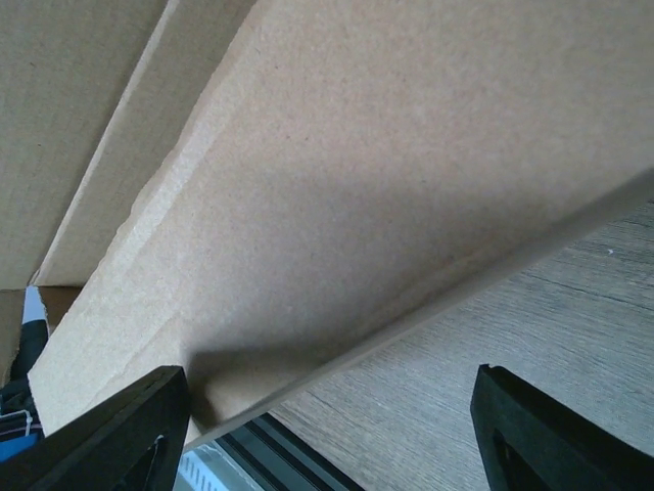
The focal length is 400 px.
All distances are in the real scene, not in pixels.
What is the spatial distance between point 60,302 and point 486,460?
0.607ft

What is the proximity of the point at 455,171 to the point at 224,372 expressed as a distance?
0.220 ft

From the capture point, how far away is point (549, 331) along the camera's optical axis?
203 mm

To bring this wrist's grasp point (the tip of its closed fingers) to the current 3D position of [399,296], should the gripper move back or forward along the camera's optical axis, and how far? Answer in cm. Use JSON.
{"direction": "back", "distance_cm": 2.7}

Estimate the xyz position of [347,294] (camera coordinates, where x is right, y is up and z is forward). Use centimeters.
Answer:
(0.4, -0.9, 7.3)

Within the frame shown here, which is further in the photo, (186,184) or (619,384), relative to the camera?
(619,384)

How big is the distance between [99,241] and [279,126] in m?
0.130

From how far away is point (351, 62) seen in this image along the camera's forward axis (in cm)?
7.0

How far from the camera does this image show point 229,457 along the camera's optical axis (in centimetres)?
37.9

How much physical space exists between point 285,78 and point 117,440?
7.3cm

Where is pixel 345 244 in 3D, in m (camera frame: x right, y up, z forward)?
(0.004, 0.000, 0.073)

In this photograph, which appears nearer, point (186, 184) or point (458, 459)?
point (186, 184)

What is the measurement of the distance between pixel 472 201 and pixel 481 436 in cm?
6.5

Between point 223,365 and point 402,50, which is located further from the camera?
point 223,365

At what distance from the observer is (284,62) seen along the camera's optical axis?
7.7 centimetres

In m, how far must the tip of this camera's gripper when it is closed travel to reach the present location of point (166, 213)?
0.060

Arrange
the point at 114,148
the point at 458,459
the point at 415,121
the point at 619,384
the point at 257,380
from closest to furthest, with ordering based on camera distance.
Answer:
1. the point at 415,121
2. the point at 257,380
3. the point at 114,148
4. the point at 619,384
5. the point at 458,459

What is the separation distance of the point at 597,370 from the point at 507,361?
0.136 ft

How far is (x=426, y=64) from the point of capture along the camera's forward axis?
6.3 centimetres

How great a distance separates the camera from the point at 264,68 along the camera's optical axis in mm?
80

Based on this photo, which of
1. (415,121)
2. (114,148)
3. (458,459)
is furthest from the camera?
(458,459)

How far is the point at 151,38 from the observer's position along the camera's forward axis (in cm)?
11.1

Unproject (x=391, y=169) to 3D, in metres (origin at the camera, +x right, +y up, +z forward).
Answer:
(0.011, 0.013, 0.067)

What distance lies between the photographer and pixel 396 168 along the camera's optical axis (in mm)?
67

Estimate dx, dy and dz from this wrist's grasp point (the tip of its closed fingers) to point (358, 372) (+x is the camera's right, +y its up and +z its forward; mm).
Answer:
(22, -56, 188)

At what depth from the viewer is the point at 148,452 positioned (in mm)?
81

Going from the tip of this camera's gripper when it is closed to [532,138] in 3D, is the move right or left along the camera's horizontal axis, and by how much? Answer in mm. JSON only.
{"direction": "right", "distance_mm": 28}
